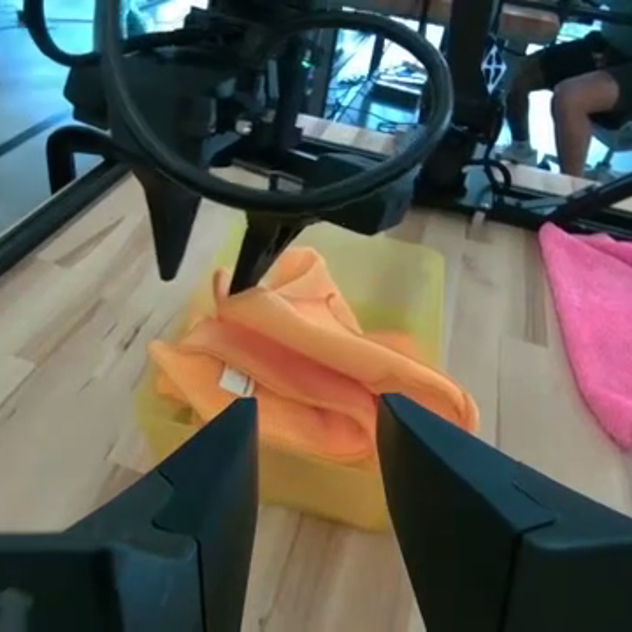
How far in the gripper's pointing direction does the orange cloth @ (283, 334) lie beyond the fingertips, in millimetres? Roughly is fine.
About 197 millimetres
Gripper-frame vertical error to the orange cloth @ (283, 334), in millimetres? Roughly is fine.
Down 58 millimetres
